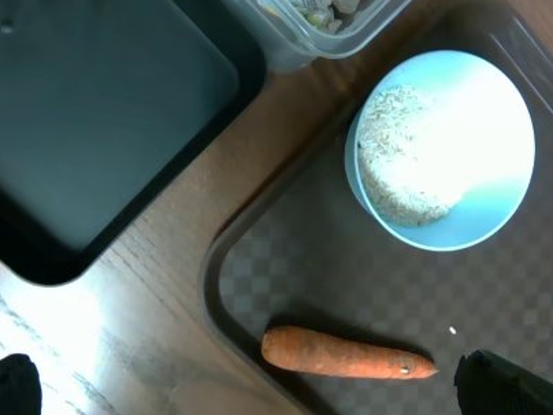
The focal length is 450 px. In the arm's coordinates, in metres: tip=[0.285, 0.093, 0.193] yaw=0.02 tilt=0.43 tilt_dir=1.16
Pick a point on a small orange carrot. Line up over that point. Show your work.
Small orange carrot: at (301, 349)
Going straight down, the gripper lands at: (185, 250)
Error right in the image ≈ 0.072 m
Error up in the image ≈ -0.060 m
Image right, in the arm's axes = (cos(yaw), sin(yaw)) = (cos(0.02), sin(0.02)) = (1.000, 0.020)
Image up, in the arm's axes = (-sin(yaw), cos(yaw)) = (-0.020, 1.000)
Move = error right * image right + error up * image up = 0.072 * (1.000, 0.020) + (-0.060) * (-0.020, 1.000) = (0.073, -0.059) m
New position = tip + move = (0.285, 0.093) + (0.073, -0.059) = (0.358, 0.034) m
Length of the move = sqrt(0.073^2 + (-0.059)^2) = 0.094 m
Lined up to begin with (within 0.02 m)? 0.094 >= 0.02, so no
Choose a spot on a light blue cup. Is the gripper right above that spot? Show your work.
Light blue cup: at (481, 111)
Going straight down, the gripper lands at: (185, 250)
Error right in the image ≈ 0.192 m
Error up in the image ≈ 0.094 m
Image right, in the arm's axes = (cos(yaw), sin(yaw)) = (cos(0.02), sin(0.02)) = (1.000, 0.020)
Image up, in the arm's axes = (-sin(yaw), cos(yaw)) = (-0.020, 1.000)
Move = error right * image right + error up * image up = 0.192 * (1.000, 0.020) + 0.094 * (-0.020, 1.000) = (0.190, 0.098) m
New position = tip + move = (0.285, 0.093) + (0.190, 0.098) = (0.475, 0.191) m
Length of the move = sqrt(0.190^2 + 0.098^2) = 0.214 m
Lined up (within 0.02 m)? 0.214 >= 0.02, so no
